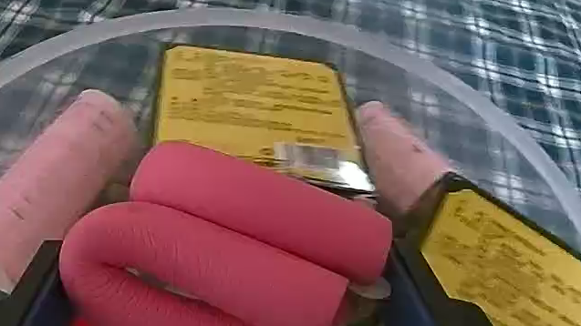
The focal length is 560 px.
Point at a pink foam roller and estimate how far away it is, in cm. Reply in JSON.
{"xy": [344, 235], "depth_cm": 9.8}
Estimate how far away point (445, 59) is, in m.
0.266
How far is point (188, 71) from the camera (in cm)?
17.7
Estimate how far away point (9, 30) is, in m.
0.239
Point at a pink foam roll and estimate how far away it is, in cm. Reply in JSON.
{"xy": [59, 174], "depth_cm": 16.0}
